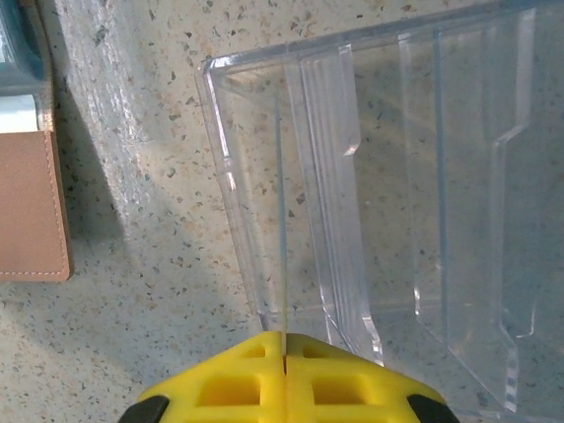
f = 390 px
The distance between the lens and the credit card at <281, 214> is 15.1 centimeters.
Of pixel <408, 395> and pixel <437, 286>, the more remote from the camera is pixel <437, 286>.
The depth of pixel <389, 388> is 6.4 centimeters.
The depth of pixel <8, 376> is 20.8 centimeters.
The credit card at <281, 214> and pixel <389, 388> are 9.3 centimeters apart.
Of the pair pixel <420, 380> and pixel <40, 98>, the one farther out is pixel <420, 380>.
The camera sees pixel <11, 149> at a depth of 14.2 centimeters.
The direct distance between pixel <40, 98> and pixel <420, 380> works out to 19.3 centimeters.
